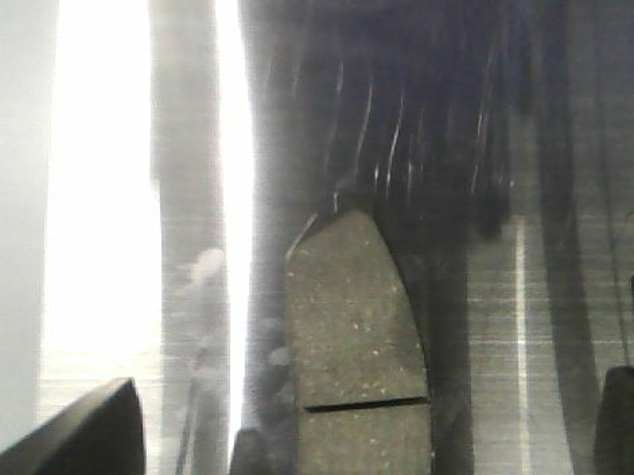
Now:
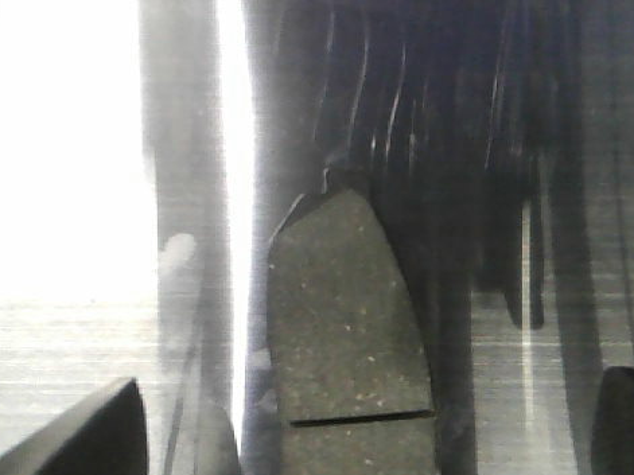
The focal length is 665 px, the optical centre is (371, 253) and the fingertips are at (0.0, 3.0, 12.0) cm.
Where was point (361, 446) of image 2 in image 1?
[367, 427]
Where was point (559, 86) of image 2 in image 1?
[534, 124]
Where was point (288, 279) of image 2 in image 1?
[305, 285]
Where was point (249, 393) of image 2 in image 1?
[269, 385]
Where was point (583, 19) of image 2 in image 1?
[554, 67]
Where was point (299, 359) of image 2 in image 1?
[314, 354]
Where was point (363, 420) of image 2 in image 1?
[369, 405]
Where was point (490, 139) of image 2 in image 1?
[476, 167]
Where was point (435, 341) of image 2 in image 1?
[428, 339]
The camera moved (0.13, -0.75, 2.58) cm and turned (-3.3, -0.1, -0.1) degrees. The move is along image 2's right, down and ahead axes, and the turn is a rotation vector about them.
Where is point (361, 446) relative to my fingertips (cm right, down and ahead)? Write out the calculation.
Match in image 1: (367, 427)
Lens distortion: small
With the camera's turn undone = (367, 427) rotated by (3.3, 0.1, 0.1) degrees = (368, 387)
Parallax in y = 387 − 446 = -59 px
Pixels from centre = 387 − 253 = 134 px
Depth = (focal length × move down − pixels from centre × move ahead) / parallax = (665 × (-0.75) − 134 × 2.58) / (-59) = (-498.75 − 345.72) / (-59) = -844.47 / (-59) = 14.3 cm
Right of the camera = (x − centre x) × depth / focal length = (361 − 371) × 14.3 / 665 = -0.2 cm
Down from the camera = (y − centre y) × depth / focal length = (446 − 253) × 14.3 / 665 = 4.2 cm
From the fingertips = (right, down, depth) − fingertips = (-0.2, 4.2, 14.3) − (0.0, 3.0, 12.0) = (-0.2, 1.2, 2.3) cm
Between the fingers? no
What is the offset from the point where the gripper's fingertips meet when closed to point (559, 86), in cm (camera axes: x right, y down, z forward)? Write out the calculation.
Match in image 1: (534, 124)
Lens distortion: small
With the camera's turn undone = (534, 124) rotated by (3.3, 0.1, 0.1) degrees = (538, 84)
Parallax in x = 538 − 559 = -21 px
Pixels from centre = 538 − 371 = 167 px
Depth = (focal length × move right − pixels from centre × move ahead) / parallax = (665 × 0.13 − 167 × 2.58) / (-21) = (86.45 − 430.86) / (-21) = -344.41 / (-21) = 16.4 cm
Right of the camera = (x − centre x) × depth / focal length = (559 − 371) × 16.4 / 665 = 4.6 cm
Down from the camera = (y − centre y) × depth / focal length = (86 − 253) × 16.4 / 665 = -4.1 cm
From the fingertips = (right, down, depth) − fingertips = (4.6, -4.1, 16.4) − (0.0, 3.0, 12.0) = (4.6, -7.1, 4.4) cm
Between the fingers? no
